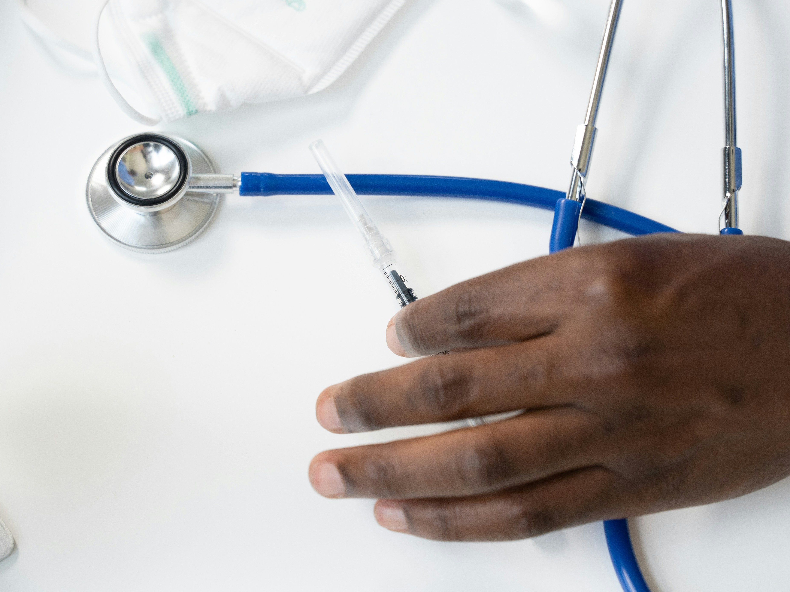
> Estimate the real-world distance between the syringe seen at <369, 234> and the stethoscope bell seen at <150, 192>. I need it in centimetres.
Estimated: 8.0 cm.
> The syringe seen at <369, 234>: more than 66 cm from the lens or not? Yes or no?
no
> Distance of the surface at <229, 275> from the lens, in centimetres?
Looks like 27.8 cm.
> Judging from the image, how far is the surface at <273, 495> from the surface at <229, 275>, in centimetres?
About 7.7 cm apart.
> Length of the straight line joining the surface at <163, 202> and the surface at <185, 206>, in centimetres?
Around 0.9 cm.
